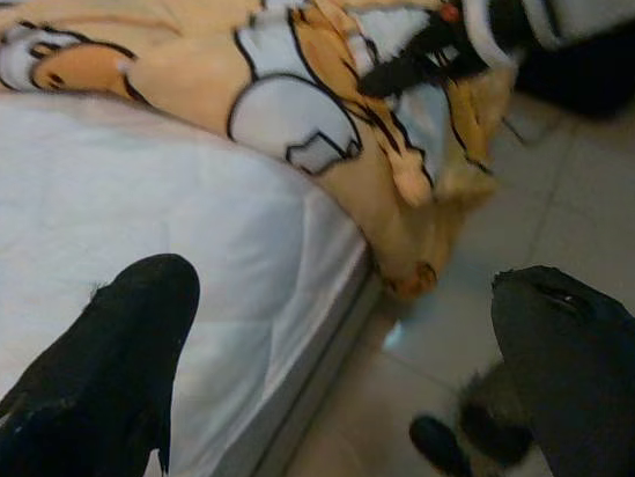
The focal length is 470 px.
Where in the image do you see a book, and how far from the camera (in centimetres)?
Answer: not in view
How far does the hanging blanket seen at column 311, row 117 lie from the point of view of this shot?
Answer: approx. 39.0 cm
